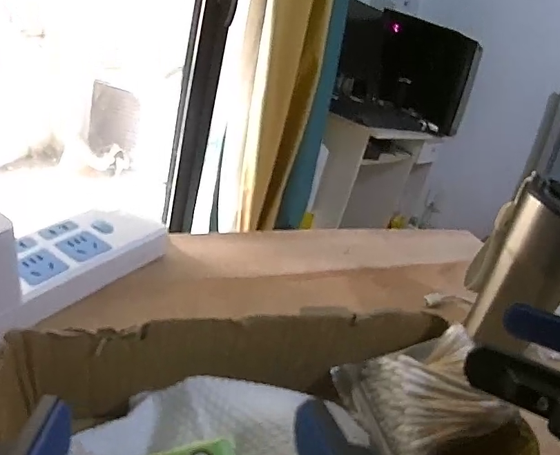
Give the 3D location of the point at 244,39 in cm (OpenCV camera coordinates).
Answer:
(-6.3, -45.1, 94.7)

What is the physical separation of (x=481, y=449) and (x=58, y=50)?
162.2cm

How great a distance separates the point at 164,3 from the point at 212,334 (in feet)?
4.772

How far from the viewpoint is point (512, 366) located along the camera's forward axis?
14.3 cm

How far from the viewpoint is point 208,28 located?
3.433 ft

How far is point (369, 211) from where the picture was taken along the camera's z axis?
5.298ft

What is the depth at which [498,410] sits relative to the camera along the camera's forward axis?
198mm

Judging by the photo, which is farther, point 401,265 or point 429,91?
point 429,91

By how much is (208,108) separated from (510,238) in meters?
1.002

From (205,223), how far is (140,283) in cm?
109.7

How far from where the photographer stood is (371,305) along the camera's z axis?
0.378 m

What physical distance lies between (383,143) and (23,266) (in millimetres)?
1406

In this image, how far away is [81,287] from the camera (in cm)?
27.3

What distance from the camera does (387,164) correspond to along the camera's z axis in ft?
4.960

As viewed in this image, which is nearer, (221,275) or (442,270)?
(221,275)

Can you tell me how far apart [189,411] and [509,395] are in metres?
0.136

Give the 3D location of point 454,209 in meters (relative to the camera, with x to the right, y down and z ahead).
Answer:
(0.897, -0.119, 2.039)

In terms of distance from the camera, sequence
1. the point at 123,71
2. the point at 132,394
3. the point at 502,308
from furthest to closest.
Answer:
the point at 123,71 → the point at 502,308 → the point at 132,394

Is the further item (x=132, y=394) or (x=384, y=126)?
(x=384, y=126)

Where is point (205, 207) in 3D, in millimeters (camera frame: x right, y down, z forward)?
(-243, -67, 1383)

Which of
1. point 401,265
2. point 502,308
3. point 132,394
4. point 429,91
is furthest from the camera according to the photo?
point 429,91

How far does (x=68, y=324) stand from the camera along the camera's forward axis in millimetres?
254

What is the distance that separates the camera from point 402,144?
1604 millimetres
